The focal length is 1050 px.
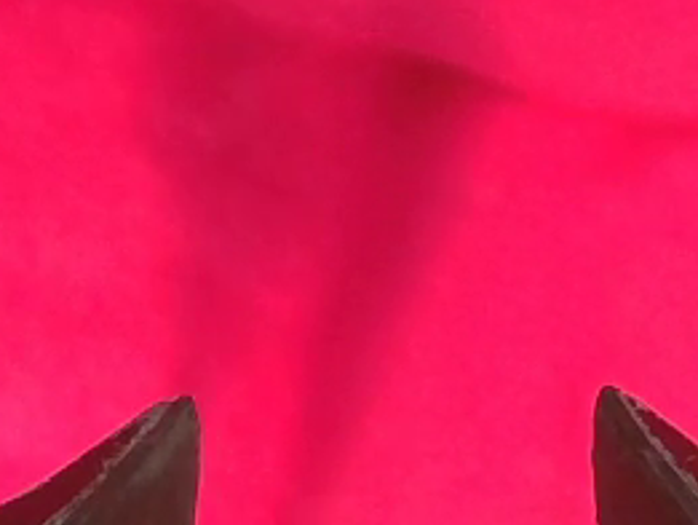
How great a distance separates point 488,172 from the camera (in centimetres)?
18.3

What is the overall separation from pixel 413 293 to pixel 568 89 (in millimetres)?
45

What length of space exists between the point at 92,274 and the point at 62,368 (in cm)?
1.8

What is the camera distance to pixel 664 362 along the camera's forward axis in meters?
0.199

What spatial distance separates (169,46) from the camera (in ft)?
0.574

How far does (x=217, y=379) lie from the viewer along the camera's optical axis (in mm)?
190

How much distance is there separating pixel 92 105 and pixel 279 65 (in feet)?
0.103

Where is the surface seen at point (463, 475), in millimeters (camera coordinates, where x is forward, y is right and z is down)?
(199, 22, 41)

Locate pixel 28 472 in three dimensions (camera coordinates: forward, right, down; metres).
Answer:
(0.191, -0.058, 0.038)

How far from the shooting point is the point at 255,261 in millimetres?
185

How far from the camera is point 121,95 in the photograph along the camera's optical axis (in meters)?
0.176

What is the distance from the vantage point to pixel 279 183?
0.182 m

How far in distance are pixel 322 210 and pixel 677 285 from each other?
2.71 inches

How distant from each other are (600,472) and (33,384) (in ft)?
0.329

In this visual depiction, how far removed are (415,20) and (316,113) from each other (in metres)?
0.028

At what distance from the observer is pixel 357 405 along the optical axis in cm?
19.3

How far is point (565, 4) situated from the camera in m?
0.161

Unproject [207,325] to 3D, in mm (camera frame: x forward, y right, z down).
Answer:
(187, -25, 11)
